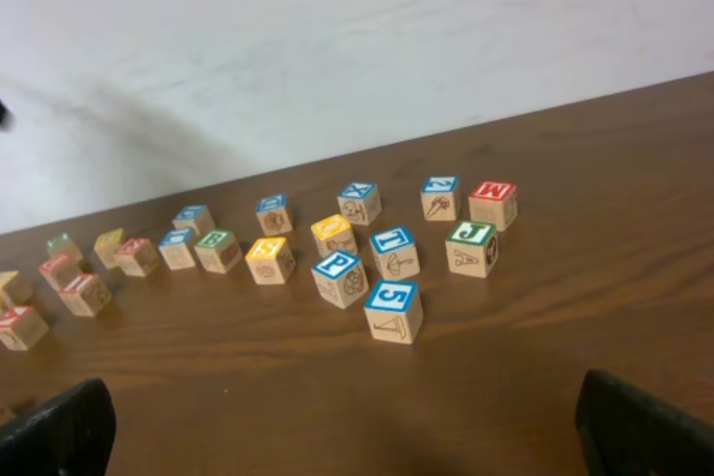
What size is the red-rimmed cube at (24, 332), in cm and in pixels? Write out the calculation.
True size ≈ 3.8 cm
Endpoints: (6, 312), (34, 344)
Apparent size = sqrt((34 - 6)^2 + (344 - 312)^2) = 43 px
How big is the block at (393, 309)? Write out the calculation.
True size ≈ 4.0 cm
Endpoints: (393, 281), (393, 341)
Apparent size = 341 - 281 = 60 px
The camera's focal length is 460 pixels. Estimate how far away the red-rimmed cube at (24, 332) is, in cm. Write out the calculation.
Distance from the camera = focal length * true size / apparent size = 460 * 3.8 / 43 = 40.7 cm
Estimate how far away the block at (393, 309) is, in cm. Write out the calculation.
Distance from the camera = focal length * true size / apparent size = 460 * 4.0 / 60 = 30.7 cm
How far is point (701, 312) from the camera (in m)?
0.273
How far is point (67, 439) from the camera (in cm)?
7.7
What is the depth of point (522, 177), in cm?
45.2
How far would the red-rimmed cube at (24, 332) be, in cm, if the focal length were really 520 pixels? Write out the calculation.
Distance from the camera = focal length * true size / apparent size = 520 * 3.8 / 43 = 46.0 cm
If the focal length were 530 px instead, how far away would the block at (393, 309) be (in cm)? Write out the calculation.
Distance from the camera = focal length * true size / apparent size = 530 * 4.0 / 60 = 35.3 cm
